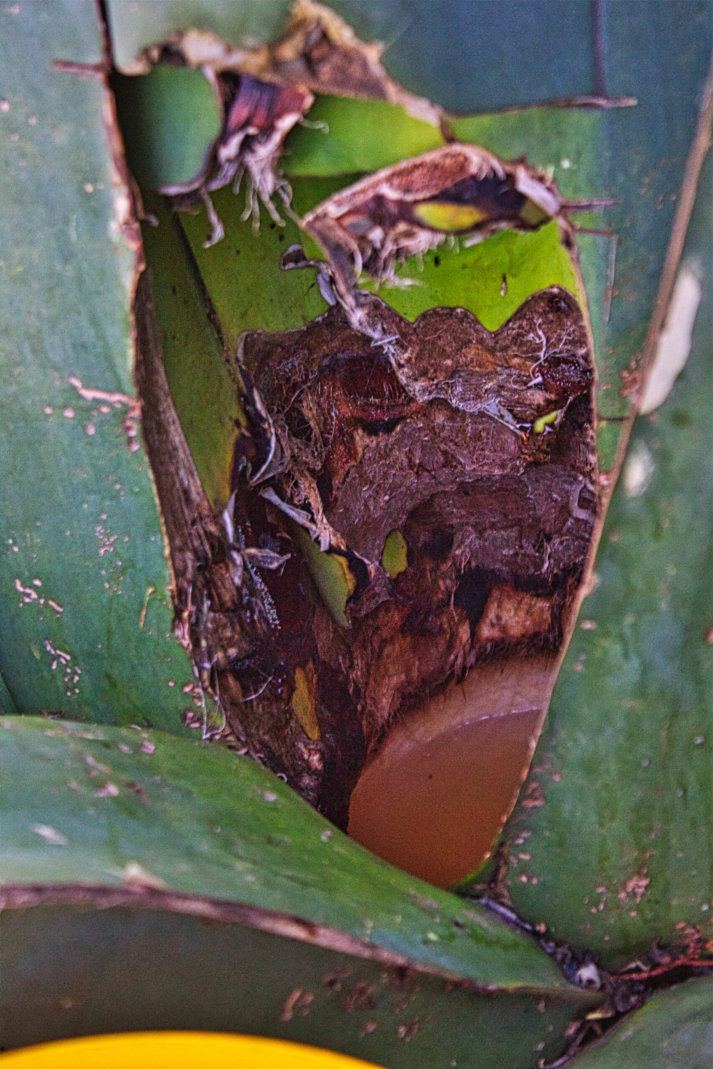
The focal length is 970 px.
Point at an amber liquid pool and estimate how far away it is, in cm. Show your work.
Position in the image: (445, 786)
Edge pixels: (385, 858), (528, 687)
Size in the image = sqrt((528 - 385)**2 + (858 - 687)**2) = 223 px
Actual size ~ 12.0 cm
Depth = focal length * actual size / size in the image = 970 * 12.0 / 223 = 52.2 cm
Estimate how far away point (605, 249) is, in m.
0.273
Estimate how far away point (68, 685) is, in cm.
33.6
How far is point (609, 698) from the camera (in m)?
0.255
